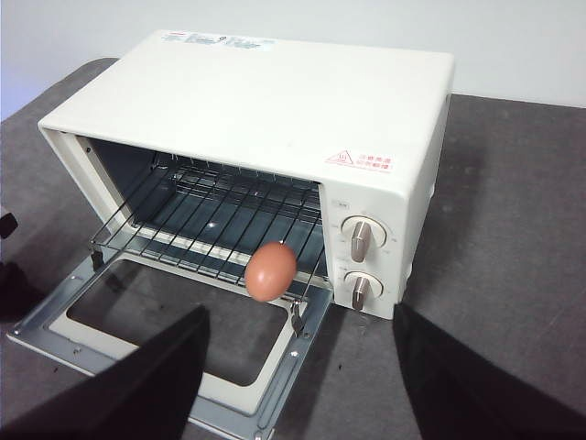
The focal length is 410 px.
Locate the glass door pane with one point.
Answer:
[171, 318]

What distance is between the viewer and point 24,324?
0.459 metres

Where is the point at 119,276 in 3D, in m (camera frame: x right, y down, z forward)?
(-0.227, 0.073, 0.521)

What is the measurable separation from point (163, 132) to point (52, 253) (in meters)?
0.318

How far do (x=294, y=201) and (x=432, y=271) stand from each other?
0.636 feet

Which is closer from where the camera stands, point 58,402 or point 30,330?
point 58,402

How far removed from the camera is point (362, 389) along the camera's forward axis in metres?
0.395

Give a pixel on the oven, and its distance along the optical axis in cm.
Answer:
[275, 101], 37.3 cm

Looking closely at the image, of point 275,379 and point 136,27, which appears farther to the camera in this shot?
point 136,27

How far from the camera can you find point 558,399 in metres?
0.370

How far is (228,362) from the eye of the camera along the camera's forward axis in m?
0.427

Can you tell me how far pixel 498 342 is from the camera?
0.411 m

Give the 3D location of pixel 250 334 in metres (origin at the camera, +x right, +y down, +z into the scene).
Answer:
(-0.054, 0.125, 0.446)

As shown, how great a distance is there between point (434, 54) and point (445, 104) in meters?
0.057

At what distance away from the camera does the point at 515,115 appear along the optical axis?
65.3 centimetres

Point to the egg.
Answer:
(271, 271)

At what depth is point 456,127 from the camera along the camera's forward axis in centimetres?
64.9

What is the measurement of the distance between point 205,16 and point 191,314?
0.789m

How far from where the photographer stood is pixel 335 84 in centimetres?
38.3

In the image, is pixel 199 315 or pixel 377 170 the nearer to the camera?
pixel 199 315
